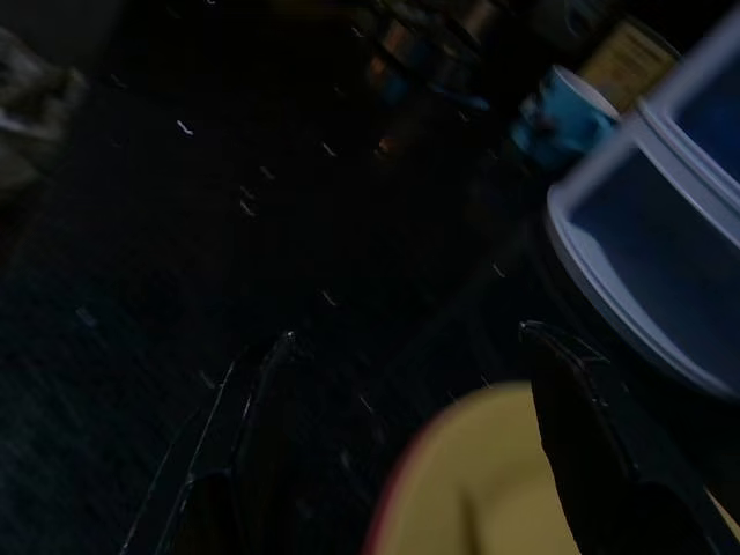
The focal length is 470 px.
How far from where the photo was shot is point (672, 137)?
319 mm

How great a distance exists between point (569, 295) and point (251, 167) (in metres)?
0.258

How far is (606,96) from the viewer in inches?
19.07

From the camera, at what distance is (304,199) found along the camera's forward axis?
0.880 feet

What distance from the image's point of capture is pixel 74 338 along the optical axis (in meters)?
0.151

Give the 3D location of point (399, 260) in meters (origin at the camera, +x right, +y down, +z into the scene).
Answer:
(0.017, -0.006, 0.273)

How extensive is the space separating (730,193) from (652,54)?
0.241m

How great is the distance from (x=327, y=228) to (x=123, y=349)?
0.130 m

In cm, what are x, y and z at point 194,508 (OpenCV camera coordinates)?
(-2.4, 3.2, 6.3)

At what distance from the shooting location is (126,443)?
0.136 m

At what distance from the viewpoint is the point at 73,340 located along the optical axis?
15.0 cm

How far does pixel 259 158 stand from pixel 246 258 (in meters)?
0.086

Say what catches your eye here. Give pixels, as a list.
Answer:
- pale yellow ceramic plate [497, 485]

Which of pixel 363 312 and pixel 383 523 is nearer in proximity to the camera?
pixel 383 523

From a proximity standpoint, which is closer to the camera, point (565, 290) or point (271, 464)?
point (271, 464)

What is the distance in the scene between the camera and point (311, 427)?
0.169 metres

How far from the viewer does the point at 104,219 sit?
0.190 meters
